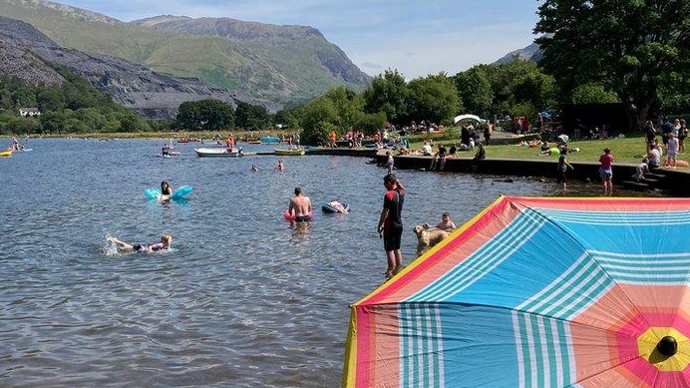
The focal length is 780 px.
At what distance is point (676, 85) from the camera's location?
53.4 m

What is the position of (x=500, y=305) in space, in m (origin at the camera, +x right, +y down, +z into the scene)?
(0.76, 0.55, 3.82)

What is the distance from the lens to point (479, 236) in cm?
446

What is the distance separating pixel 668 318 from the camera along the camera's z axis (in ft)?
11.7

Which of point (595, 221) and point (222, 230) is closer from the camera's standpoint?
point (595, 221)

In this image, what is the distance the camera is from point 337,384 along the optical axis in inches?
405

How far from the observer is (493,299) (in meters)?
3.88

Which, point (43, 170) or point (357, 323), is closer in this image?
point (357, 323)

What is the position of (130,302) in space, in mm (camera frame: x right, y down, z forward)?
(-4257, 2155, 15375)

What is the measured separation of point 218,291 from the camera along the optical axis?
16253 millimetres

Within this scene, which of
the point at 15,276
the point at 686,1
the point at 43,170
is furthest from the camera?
the point at 43,170

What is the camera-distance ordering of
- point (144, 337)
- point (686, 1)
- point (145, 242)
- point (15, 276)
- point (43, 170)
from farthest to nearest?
point (43, 170) > point (686, 1) > point (145, 242) > point (15, 276) > point (144, 337)

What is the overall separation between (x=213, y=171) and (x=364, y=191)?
2542 centimetres

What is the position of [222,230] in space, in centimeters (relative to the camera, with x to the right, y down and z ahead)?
(-412, 125, 2628)

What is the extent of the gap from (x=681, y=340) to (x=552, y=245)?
0.84m

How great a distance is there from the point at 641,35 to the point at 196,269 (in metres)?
45.1

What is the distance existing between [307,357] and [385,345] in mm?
7543

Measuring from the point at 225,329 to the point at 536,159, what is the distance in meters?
32.7

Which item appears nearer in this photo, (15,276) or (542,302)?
(542,302)

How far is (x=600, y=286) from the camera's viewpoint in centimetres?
380

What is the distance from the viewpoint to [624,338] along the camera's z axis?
3549 millimetres

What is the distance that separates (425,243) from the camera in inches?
654

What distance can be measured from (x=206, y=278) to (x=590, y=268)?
1461 centimetres
